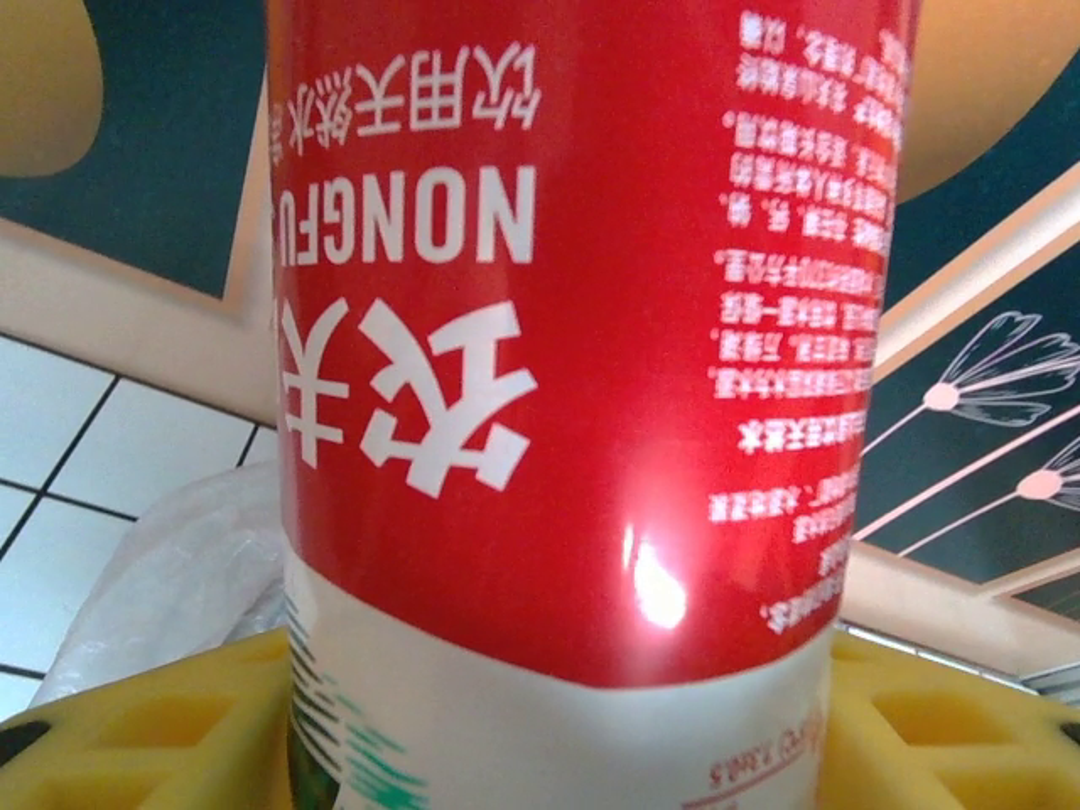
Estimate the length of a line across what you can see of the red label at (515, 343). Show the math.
Real span ≈ 5.9 cm
Edge pixels: (280, 343), (873, 343)
Span in the image = 873 - 280 = 593 px
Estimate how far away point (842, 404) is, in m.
0.06
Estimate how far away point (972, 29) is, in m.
0.27
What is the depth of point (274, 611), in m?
0.18
